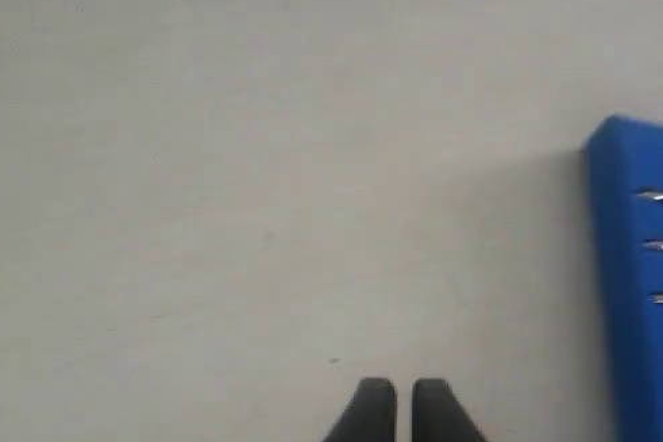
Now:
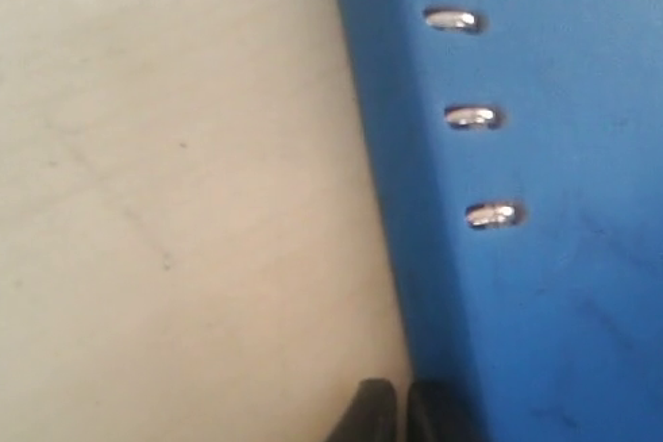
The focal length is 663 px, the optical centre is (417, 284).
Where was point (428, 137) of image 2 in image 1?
[622, 262]
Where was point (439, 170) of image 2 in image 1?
[626, 281]
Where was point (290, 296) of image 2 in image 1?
[527, 341]
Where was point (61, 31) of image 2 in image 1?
[438, 190]
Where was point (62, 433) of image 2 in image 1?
[405, 381]
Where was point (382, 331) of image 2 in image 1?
[578, 374]
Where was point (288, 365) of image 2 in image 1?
[520, 379]
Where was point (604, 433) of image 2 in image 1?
out of view
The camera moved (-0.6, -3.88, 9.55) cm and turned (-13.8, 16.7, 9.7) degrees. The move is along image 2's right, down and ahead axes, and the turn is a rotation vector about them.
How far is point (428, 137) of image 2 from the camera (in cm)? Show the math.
In image 1: (622, 262)
Lens distortion: small
Without the rotation = (622, 262) rotated by (13.8, -16.7, -9.7) degrees = (407, 84)
Disparity in y = 84 − 137 = -53 px
Pixels from centre = 84 − 284 = -200 px
Depth = (focal length × move down − pixels from centre × move ahead) ÷ disparity = (663 × (-3.88) − (-200) × 9.55) ÷ (-53) = (-2572.44 − (-1910)) ÷ (-53) = -662.44 ÷ (-53) = 12.5 cm
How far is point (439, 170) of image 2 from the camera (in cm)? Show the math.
In image 1: (626, 281)
Lens distortion: small
Without the rotation = (626, 281) rotated by (13.8, -16.7, -9.7) degrees = (413, 103)
Disparity in y = 103 − 170 = -67 px
Pixels from centre = 103 − 284 = -181 px
Depth = (focal length × move down − pixels from centre × move ahead) ÷ disparity = (663 × (-3.88) − (-181) × 9.55) ÷ (-67) = (-2572.44 − (-1728.55)) ÷ (-67) = -843.89 ÷ (-67) = 12.6 cm
